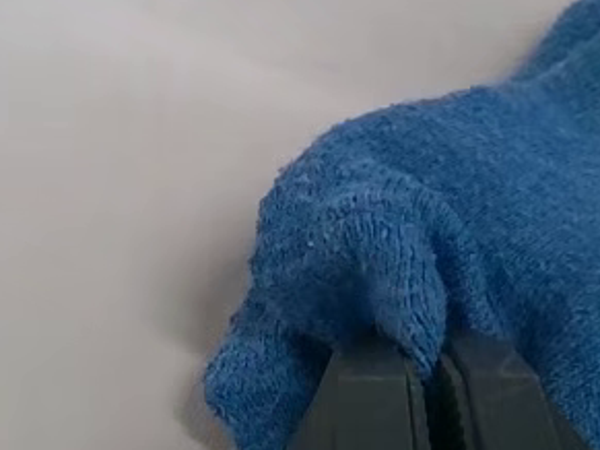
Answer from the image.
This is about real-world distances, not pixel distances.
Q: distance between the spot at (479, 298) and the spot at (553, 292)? 1.1 cm
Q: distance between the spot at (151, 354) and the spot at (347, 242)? 4.0 cm
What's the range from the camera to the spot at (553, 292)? 10.2 cm
